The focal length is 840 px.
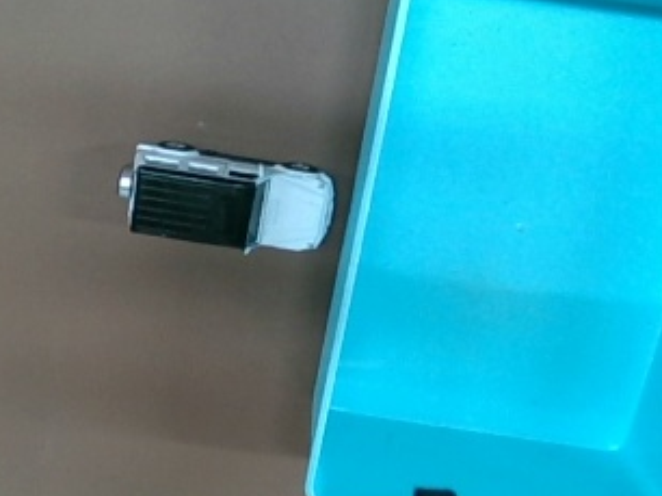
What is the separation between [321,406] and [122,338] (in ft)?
0.526

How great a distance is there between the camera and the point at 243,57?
51.0 centimetres

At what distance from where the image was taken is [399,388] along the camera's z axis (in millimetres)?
595

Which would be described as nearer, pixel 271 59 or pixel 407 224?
pixel 271 59

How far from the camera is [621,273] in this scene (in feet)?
1.889

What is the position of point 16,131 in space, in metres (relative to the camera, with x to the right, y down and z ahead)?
(-0.201, -0.074, 0.512)

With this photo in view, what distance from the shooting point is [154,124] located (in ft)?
1.704

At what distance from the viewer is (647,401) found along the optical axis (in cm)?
59.5

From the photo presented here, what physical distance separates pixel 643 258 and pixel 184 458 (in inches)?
13.38

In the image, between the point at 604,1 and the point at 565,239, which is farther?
the point at 565,239

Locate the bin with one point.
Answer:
(353,310)

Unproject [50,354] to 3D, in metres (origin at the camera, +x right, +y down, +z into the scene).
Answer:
(-0.194, 0.074, 0.565)

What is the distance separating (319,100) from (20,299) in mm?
241

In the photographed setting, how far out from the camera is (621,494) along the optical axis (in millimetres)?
583

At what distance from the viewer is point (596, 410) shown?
2.002ft

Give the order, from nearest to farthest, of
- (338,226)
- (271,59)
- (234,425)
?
(271,59), (338,226), (234,425)

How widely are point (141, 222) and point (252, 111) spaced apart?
100mm

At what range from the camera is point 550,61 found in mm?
525
